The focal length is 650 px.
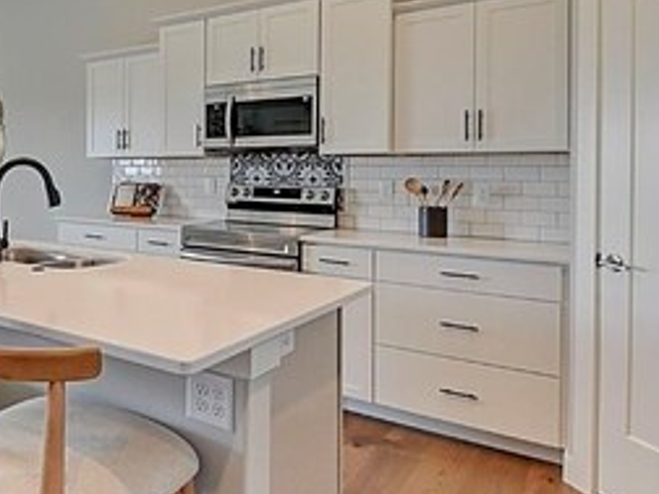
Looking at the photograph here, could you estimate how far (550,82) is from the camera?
3.33 meters

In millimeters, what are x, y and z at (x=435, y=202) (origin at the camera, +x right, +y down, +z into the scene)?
(508, -268, 3876)

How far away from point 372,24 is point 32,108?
10.5 feet

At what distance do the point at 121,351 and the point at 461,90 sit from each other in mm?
2673

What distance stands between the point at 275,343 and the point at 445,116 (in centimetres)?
229

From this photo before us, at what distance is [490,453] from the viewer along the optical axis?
3.33 meters

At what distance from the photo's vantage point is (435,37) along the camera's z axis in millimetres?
3483

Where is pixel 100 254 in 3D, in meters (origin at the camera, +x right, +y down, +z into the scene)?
(-0.85, 0.03, 2.30)

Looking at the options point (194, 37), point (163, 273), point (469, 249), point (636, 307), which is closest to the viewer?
point (163, 273)

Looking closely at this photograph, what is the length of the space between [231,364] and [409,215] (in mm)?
2649

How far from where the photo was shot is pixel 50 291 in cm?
163

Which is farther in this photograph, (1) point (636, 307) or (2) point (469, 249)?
(2) point (469, 249)

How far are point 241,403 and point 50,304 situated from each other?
50 centimetres

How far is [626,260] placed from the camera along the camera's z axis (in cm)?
276

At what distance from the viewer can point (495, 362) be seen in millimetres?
3218

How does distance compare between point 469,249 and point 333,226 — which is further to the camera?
point 333,226

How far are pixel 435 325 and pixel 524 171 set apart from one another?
0.97m

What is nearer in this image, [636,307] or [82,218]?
[636,307]

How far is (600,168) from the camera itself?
9.20 ft

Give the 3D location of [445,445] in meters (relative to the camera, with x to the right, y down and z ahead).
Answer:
(0.44, 0.87, 3.36)

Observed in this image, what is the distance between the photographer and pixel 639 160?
2679mm

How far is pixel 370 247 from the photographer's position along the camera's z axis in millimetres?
3356

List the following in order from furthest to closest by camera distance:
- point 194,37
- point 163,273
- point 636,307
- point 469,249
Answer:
point 194,37, point 469,249, point 636,307, point 163,273
